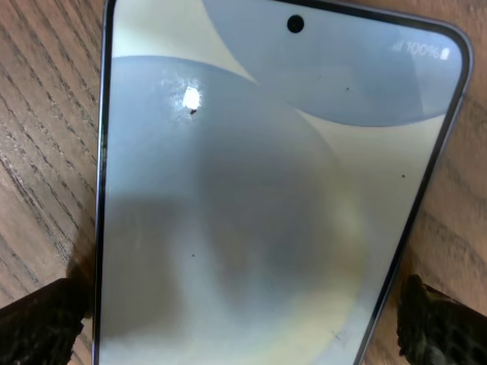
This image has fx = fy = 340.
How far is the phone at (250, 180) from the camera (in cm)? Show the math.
Real size ≈ 8.1 cm
Edge pixels: (99, 176), (427, 185)
Apparent size = sqrt((427 - 99)^2 + (185 - 176)^2) = 328 px
Depth = focal length * real size / apparent size = 340 * 8.1 / 328 = 8.4 cm
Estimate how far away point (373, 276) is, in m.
0.091
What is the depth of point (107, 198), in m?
0.083
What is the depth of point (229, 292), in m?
0.091
